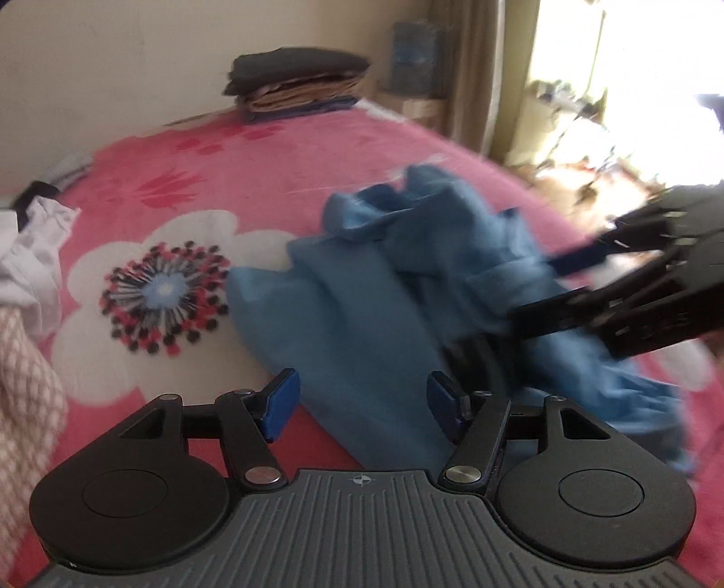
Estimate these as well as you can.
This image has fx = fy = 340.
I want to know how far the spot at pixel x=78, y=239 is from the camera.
10.9 inches
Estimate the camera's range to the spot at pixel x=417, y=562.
1.5 inches
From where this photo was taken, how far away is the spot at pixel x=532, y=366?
6.0 inches
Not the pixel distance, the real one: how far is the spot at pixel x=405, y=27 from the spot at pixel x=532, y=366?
63.8 inches
